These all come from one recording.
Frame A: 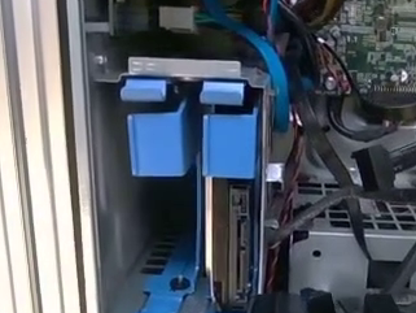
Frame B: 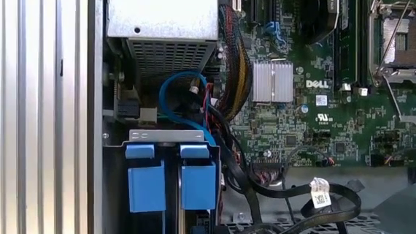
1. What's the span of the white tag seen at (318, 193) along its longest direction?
2.1cm.
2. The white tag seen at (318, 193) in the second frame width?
1.4cm.
